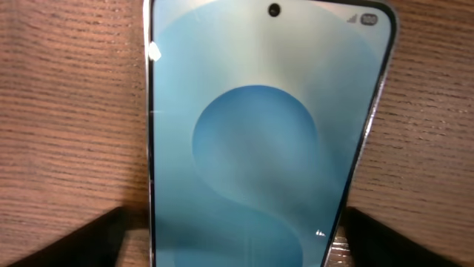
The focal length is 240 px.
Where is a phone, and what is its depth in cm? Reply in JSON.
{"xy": [267, 67], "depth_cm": 7.4}
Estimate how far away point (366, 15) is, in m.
0.071
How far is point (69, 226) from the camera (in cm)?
9.9
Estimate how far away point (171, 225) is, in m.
0.094
